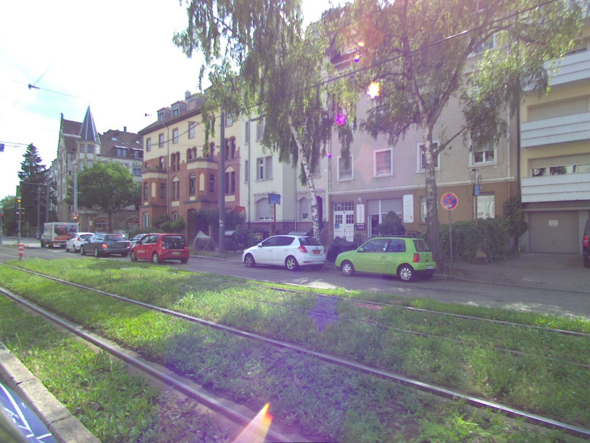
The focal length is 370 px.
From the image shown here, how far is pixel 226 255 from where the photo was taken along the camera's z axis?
22.6 meters

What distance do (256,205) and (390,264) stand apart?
21.5 meters

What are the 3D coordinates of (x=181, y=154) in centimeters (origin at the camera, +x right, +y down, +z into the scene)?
(-1346, -769, 4412)

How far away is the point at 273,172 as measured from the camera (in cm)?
3069

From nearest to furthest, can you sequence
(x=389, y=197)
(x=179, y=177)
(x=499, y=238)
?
(x=499, y=238) < (x=389, y=197) < (x=179, y=177)

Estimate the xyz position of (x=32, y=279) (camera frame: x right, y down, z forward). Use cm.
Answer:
(-808, 173, 1161)

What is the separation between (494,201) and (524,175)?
1.97 metres

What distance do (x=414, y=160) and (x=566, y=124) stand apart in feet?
27.3

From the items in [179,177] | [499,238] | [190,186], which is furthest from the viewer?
[179,177]

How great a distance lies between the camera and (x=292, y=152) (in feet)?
62.3

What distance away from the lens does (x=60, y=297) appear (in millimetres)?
8469

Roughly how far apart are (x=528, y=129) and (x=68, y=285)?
68.5ft

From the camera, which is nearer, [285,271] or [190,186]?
[285,271]

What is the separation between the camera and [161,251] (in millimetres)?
17266

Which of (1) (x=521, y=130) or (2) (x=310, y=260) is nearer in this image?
(2) (x=310, y=260)

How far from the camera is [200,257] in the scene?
23.4 meters

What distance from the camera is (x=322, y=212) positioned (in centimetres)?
3011

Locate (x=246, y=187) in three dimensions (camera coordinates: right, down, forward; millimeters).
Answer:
(-4383, -2956, 33176)

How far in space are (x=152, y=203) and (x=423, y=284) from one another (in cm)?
4051

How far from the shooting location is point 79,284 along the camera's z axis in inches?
421

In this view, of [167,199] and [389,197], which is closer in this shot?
[389,197]

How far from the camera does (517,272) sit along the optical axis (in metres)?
13.1

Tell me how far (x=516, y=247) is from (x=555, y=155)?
5.04 m
